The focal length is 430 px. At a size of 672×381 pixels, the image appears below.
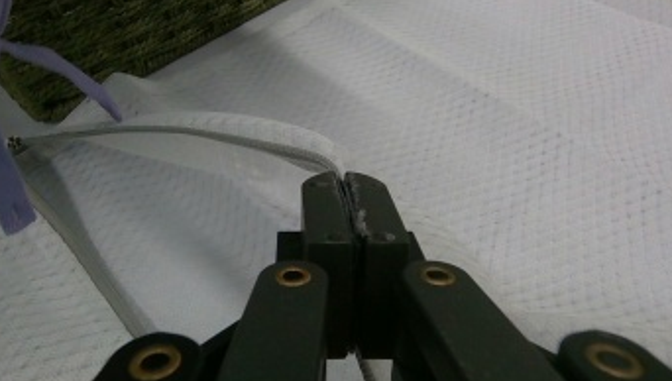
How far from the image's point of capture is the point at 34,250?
181 millimetres

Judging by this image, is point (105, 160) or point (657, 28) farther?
point (657, 28)

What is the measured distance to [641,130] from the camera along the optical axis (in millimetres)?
231

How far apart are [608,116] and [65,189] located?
0.932ft

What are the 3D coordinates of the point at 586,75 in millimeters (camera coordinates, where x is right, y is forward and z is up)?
(147, 259, 68)

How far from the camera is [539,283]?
17.7 cm

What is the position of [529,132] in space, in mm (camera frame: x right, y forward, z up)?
(101, 229, 30)

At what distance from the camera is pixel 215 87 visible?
0.820ft

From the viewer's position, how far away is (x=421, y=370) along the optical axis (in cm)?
7.1

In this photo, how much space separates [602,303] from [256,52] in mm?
228

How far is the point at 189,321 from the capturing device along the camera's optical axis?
0.162 m

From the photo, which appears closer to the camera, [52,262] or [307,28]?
[52,262]

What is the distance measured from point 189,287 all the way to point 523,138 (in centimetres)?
17.9

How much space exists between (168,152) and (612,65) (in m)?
0.261

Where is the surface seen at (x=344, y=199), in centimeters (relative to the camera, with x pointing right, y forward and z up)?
(0.2, 10.2, -0.2)

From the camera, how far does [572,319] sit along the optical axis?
167 millimetres

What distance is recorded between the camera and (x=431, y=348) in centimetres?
6.3

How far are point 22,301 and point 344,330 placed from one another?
0.511 ft

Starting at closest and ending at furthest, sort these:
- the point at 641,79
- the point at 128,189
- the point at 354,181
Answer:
1. the point at 354,181
2. the point at 128,189
3. the point at 641,79

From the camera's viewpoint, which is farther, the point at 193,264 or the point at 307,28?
the point at 307,28

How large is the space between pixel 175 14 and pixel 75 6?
2.24 inches

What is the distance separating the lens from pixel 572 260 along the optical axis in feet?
0.602

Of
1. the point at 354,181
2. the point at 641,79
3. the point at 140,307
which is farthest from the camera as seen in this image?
the point at 641,79
